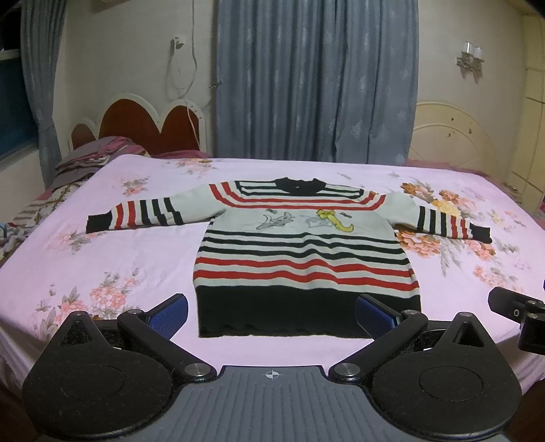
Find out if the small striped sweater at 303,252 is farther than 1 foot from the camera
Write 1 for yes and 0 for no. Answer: 1
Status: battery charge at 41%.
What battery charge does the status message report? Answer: The status message reports a battery charge of 41%.
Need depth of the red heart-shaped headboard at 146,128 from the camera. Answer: 5.7 feet
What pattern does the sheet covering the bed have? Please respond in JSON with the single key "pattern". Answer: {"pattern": "floral"}
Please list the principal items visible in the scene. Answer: Bed, sheet, long-sleeved top, curtains, headboards, wall lamp, black gripper
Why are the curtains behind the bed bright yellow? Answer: The curtains behind the bed are not bright yellow; they are greyish blue.
